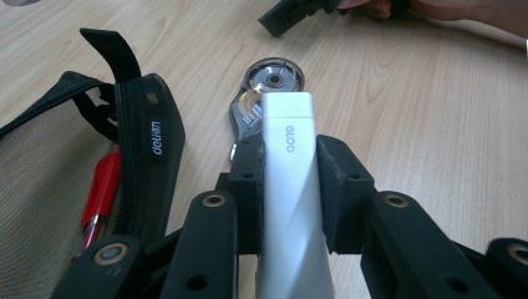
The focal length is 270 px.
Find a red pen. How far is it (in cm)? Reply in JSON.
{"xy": [105, 183], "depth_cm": 17.7}
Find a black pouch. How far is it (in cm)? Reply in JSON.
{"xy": [55, 142], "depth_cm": 20.3}
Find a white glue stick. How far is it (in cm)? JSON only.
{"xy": [294, 277], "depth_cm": 8.4}
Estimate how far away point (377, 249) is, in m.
0.069
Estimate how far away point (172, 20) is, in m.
0.280
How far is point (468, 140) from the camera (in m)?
0.209
